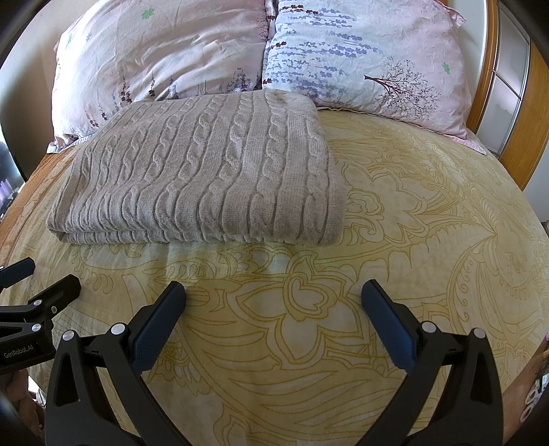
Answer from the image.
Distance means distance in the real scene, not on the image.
From the spot at (256, 159) to the spot at (270, 281) it is 7.4 centimeters.
From the spot at (311, 112) to the spot at (130, 256) it is 18.2 centimeters.
From the spot at (365, 291) to the spot at (263, 67) it is 34.5 centimeters.
The range from the camera to the spot at (365, 291) is 10.2 centimeters.
The range from the camera to the spot at (130, 256) is 12.5 centimeters.
The depth of the spot at (311, 112) is 16.0 centimeters.
